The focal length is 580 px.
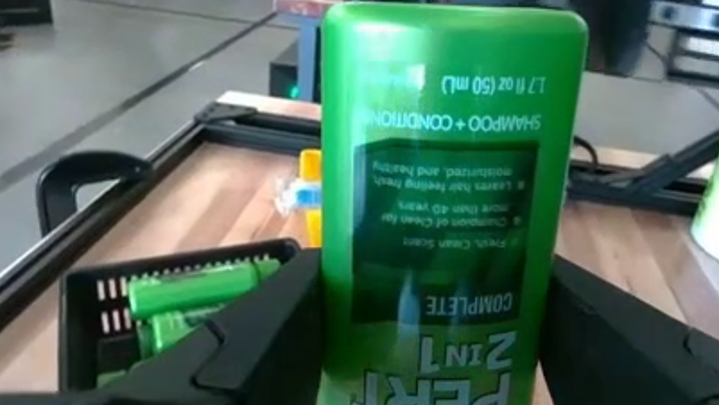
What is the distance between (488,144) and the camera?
7.6 centimetres

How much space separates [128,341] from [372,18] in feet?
1.205

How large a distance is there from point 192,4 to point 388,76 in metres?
5.634

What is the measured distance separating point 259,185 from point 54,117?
2.685 m

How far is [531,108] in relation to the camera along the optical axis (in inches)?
2.97

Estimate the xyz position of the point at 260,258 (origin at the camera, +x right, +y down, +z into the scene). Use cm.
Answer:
(-7.0, 4.0, 41.8)

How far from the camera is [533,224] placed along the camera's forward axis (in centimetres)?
8.3

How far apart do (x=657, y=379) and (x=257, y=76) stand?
378.7 centimetres

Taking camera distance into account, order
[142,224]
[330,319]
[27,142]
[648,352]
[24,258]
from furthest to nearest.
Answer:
[27,142] → [142,224] → [24,258] → [330,319] → [648,352]

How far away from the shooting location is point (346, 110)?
0.080 meters

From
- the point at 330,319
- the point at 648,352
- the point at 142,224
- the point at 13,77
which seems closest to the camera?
the point at 648,352

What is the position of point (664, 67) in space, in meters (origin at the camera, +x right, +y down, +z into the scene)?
(0.139, -0.062, 0.257)

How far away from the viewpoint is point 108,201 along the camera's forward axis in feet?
1.737

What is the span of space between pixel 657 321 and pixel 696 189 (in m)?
0.678

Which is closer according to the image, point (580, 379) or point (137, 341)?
point (580, 379)

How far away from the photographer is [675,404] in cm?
6.2

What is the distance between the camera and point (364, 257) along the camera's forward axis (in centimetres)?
8.5

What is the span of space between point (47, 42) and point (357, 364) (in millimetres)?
4497

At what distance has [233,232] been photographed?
20.98 inches

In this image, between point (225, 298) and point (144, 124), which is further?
point (144, 124)

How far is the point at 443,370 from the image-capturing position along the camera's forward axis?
87mm

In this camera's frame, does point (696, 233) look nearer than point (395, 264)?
No

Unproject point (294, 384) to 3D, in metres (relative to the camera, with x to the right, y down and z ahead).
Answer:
(-0.009, 0.025, 0.080)
